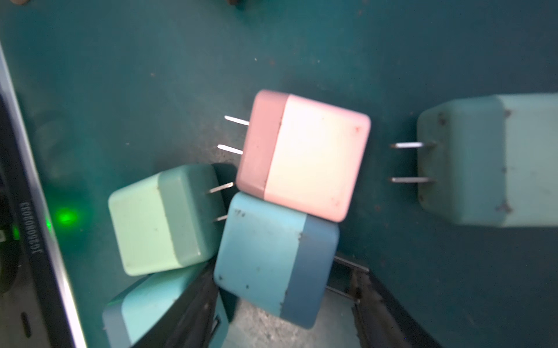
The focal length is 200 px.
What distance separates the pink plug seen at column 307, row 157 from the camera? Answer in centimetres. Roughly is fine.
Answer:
It's about 7 cm away.
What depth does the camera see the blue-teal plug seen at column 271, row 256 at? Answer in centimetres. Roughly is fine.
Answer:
Close to 8 cm.
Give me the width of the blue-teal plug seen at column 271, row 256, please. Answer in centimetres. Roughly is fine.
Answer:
Probably around 4 cm.
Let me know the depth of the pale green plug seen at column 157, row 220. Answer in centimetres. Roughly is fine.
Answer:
Roughly 9 cm from the viewpoint.
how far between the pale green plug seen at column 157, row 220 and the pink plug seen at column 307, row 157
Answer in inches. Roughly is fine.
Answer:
Around 3 in.
